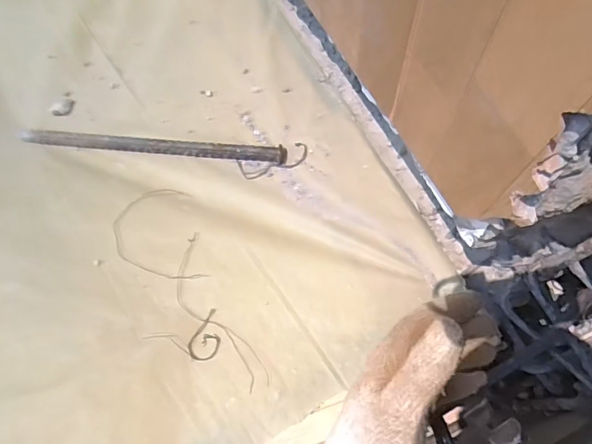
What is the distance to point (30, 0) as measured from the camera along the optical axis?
651 mm

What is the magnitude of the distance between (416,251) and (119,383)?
13.06 inches

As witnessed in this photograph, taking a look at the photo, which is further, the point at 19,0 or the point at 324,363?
the point at 19,0

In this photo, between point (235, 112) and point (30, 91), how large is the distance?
0.911ft

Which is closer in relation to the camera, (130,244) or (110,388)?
(110,388)

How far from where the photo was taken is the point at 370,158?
532 millimetres

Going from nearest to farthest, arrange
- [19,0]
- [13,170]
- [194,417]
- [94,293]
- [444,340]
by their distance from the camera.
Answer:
[444,340]
[194,417]
[94,293]
[13,170]
[19,0]

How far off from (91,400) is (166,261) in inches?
6.07

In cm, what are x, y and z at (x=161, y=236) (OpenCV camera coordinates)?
(-15.0, 1.6, 51.1)

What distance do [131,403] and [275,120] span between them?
349 mm

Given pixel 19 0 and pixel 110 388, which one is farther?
pixel 19 0

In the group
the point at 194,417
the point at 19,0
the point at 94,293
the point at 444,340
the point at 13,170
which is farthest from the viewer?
the point at 19,0

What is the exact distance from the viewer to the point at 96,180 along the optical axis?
53.9 centimetres

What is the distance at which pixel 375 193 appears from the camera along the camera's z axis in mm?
517

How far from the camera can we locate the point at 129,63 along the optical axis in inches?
24.23

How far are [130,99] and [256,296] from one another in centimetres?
31.5

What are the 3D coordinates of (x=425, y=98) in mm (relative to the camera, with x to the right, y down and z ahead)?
(81, -77, 285)

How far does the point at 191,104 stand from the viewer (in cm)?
58.8

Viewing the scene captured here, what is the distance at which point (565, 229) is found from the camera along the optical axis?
43.5 centimetres

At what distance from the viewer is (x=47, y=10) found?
63.9 cm

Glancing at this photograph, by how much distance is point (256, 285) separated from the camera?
0.48 meters

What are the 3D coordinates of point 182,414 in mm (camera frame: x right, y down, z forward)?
(-110, 186, 443)

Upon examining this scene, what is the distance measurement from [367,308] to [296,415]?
12.5cm
